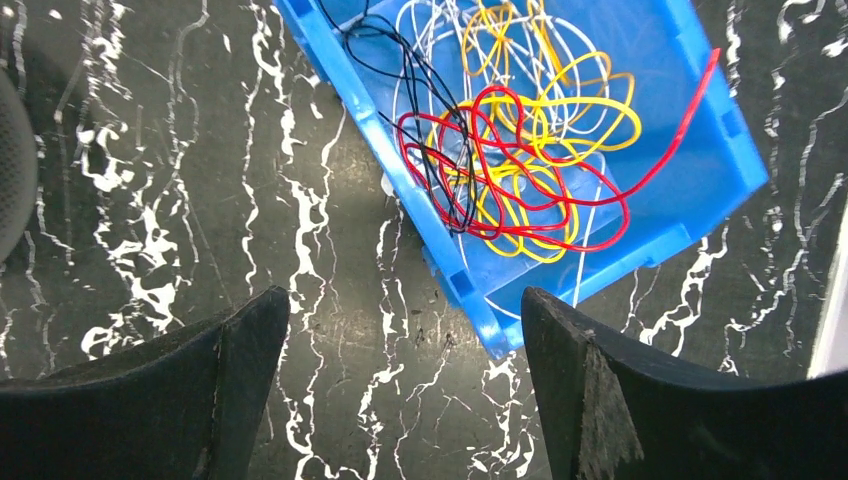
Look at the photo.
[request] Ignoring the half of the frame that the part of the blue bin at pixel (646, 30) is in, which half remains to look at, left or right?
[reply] left
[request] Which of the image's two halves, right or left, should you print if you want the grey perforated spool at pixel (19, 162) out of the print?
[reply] right
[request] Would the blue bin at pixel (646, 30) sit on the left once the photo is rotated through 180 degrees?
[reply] yes
